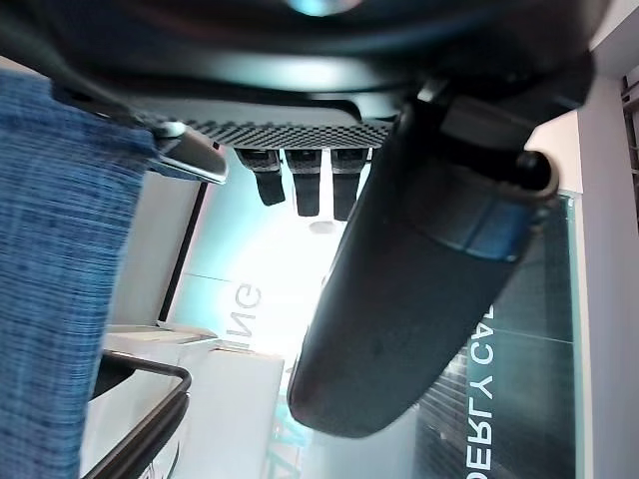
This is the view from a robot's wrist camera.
Is the point at (x=454, y=74) farther from the camera than the point at (x=78, y=391), or is it the other way around?
=> the point at (x=78, y=391)
Please determine whether the point at (x=128, y=218) is closer to the camera than the point at (x=376, y=331). Write 1 for yes and 0 for no.
=> 0
Distance from camera: which is greater, the point at (x=66, y=110) or the point at (x=168, y=367)?
=> the point at (x=168, y=367)
For this image, determine the depth of the point at (x=84, y=409).
=> 15.5 cm
Based on this photo, what's the distance between the point at (x=78, y=391) and the point at (x=376, y=331)?
=> 17.1 cm
Judging from the image, how far is the point at (x=168, y=367) from the point at (x=128, y=218)?
=> 67.3 cm
If you measured straight from the point at (x=84, y=409) to the point at (x=66, y=110) with a ruler, what would you get?
=> 16.2 cm
